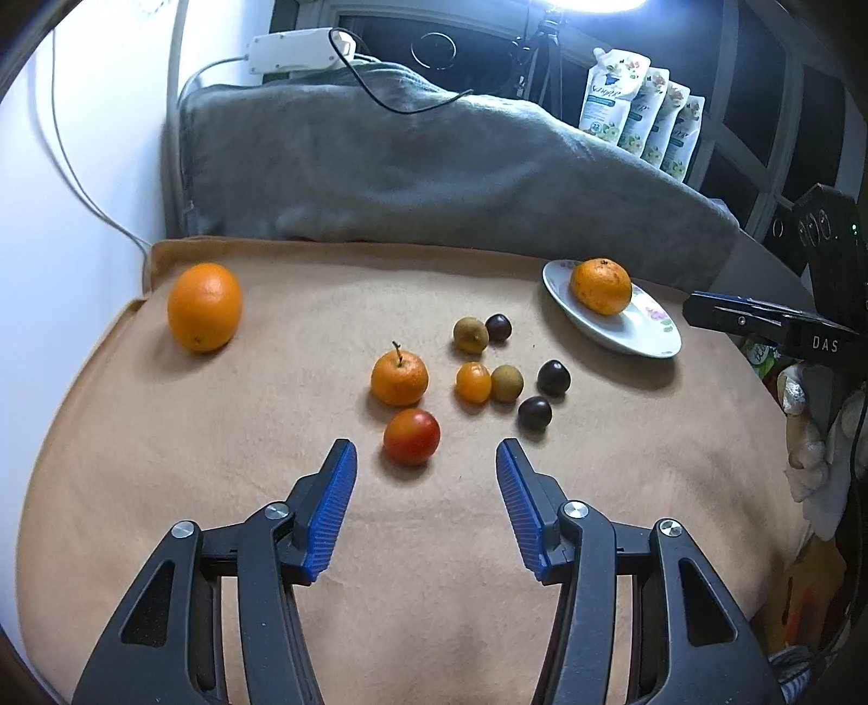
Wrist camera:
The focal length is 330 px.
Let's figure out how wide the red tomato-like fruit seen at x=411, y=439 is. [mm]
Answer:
Probably around 34 millimeters.
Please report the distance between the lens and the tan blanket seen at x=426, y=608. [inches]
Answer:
The camera is 4.9 inches from the tan blanket seen at x=426, y=608.
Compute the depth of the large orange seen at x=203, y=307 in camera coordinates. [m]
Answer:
That's 0.196 meters.
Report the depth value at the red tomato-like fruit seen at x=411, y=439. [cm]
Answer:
About 17.6 centimeters from the camera.
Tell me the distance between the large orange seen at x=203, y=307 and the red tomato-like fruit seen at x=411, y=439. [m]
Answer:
It's about 0.172 meters.
